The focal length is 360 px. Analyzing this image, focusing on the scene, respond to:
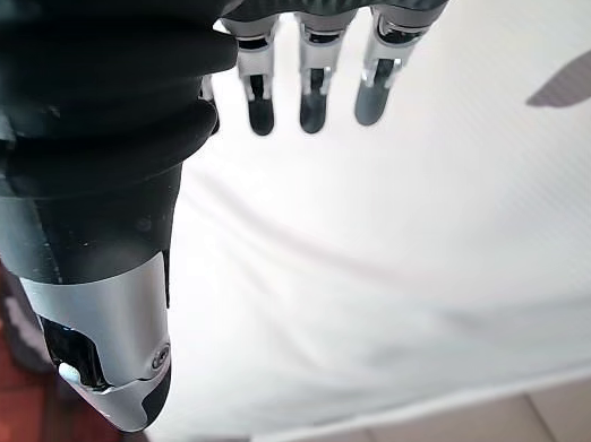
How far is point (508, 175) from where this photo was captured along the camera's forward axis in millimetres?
244

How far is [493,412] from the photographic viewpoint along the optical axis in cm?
41.4

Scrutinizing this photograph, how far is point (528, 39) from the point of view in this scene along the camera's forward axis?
0.23m

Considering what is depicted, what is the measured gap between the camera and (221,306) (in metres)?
0.46

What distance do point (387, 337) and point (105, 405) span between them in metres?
0.29

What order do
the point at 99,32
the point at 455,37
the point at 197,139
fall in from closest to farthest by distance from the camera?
the point at 99,32
the point at 197,139
the point at 455,37

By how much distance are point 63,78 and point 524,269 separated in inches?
11.30

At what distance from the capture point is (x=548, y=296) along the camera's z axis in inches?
10.54

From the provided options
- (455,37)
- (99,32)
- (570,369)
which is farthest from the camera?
(570,369)

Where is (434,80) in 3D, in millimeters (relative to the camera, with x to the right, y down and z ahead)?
(97, -99, 264)

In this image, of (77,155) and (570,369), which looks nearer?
(77,155)

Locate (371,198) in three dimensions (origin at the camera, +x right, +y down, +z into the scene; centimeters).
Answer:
(6.2, -1.9, 30.3)

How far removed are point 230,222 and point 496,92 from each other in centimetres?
29.7

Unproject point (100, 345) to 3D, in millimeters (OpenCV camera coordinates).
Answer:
(-43, 27, 75)

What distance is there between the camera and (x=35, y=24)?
0.130ft

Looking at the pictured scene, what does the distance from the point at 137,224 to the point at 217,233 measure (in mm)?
400

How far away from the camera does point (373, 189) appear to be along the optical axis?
0.988ft

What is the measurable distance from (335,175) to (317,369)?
221 mm

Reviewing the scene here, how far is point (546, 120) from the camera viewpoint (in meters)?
0.23

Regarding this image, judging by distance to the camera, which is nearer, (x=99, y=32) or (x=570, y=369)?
(x=99, y=32)

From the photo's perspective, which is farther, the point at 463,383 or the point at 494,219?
the point at 463,383

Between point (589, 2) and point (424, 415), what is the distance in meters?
0.44

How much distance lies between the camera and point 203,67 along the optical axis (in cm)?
5.9
